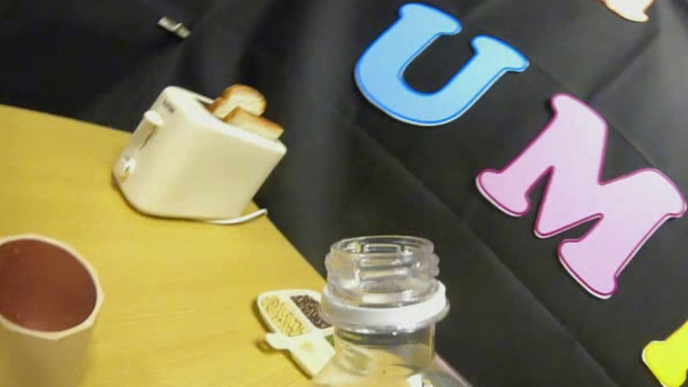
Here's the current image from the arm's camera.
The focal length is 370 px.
What's the distance to pixel <496, 348> from the camera position?
A) 38.5 cm
B) 87.3 cm
C) 58.0 cm

C

How far does the camera sit from pixel <262, 143>?
A) 72.8 cm
B) 50.3 cm

B

What distance separates pixel <423, 93> from the camera?
A) 72.1 cm
B) 45.3 cm
C) 28.4 cm

A

What's the camera depth reading for pixel <601, 384>?
A) 85.7 cm
B) 49.1 cm

B

